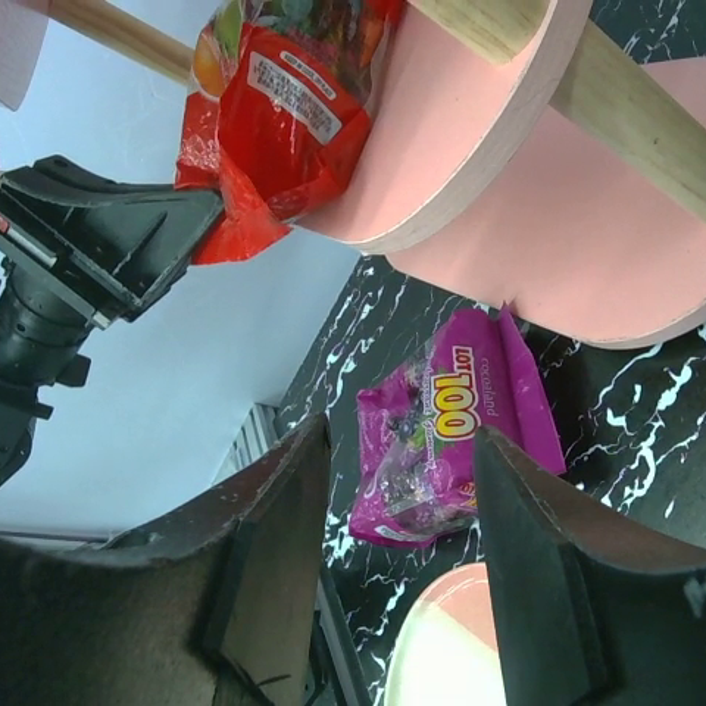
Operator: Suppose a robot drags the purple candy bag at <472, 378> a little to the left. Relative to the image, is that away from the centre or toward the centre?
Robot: toward the centre
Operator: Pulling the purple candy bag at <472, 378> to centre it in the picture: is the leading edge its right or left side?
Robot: left
